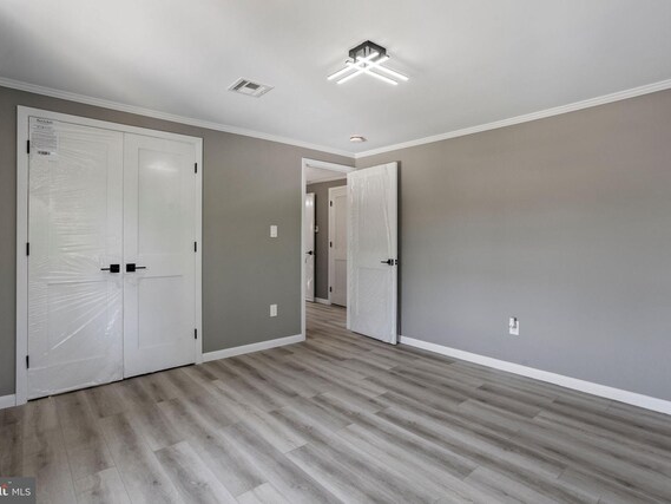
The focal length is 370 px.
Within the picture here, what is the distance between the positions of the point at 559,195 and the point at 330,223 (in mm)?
4292

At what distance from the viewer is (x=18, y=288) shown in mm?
2714

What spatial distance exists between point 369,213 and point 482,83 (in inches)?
86.0

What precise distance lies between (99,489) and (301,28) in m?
2.62

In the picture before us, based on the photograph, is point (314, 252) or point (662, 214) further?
point (314, 252)

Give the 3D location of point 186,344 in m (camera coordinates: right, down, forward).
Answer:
(-1.45, 0.90, 3.58)

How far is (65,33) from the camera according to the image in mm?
2064

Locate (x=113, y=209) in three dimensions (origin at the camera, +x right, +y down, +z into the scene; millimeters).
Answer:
(-1888, -361, 3114)

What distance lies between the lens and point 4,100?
8.73 feet

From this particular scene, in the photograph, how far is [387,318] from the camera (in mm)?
4438

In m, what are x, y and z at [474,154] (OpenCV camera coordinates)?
(1.43, -1.01, 3.81)

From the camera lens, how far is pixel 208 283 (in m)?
3.71

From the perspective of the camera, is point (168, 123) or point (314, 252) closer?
point (168, 123)

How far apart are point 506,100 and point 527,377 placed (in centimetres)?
244

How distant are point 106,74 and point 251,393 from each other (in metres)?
2.60

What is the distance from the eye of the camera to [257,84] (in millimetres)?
2747

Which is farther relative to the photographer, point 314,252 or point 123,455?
point 314,252

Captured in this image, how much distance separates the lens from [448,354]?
4.01 meters

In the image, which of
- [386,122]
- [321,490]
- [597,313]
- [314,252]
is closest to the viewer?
[321,490]

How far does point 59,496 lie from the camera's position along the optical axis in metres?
1.77

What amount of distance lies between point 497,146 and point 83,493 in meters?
4.03

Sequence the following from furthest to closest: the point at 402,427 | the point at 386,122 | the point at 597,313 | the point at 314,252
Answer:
the point at 314,252
the point at 386,122
the point at 597,313
the point at 402,427

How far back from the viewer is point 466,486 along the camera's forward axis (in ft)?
6.22
